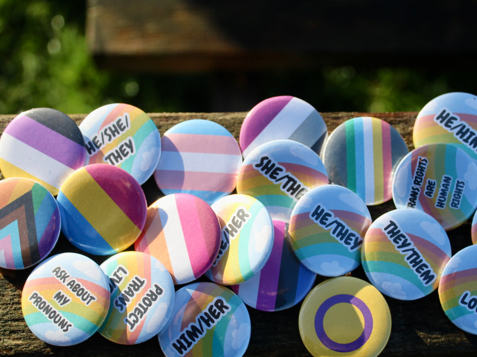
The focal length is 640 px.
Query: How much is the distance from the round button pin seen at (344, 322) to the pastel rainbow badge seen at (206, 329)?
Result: approx. 3.8 cm
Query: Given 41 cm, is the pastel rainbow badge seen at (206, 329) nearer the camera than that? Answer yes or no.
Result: yes
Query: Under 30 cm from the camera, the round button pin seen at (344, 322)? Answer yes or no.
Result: yes
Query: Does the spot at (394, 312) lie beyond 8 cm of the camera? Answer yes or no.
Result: yes
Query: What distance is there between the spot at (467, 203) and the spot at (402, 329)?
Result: approx. 4.1 cm
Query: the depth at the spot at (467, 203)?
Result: approx. 18.4 cm
